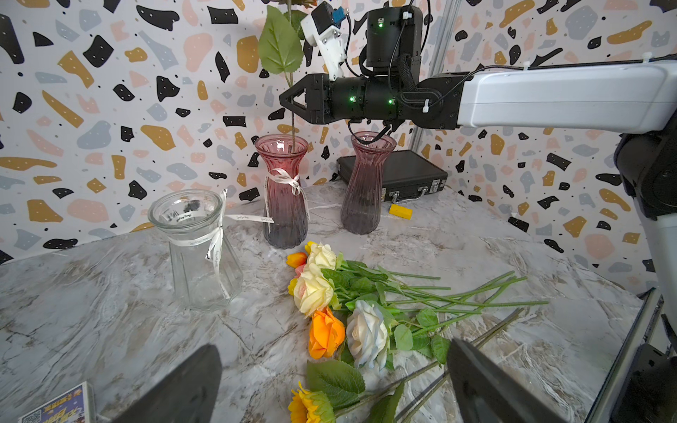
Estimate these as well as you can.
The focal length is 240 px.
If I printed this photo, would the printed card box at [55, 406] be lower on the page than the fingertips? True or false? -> True.
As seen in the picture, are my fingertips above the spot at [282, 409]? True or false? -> True.
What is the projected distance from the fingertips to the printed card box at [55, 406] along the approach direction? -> About 10.3 cm.
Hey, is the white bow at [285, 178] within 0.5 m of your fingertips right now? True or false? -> True.
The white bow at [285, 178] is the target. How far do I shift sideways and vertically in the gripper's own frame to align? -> 9.0 cm to the left, then 4.5 cm down.
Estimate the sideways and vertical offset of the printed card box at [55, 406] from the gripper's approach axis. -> 34.9 cm to the left, then 23.8 cm down.
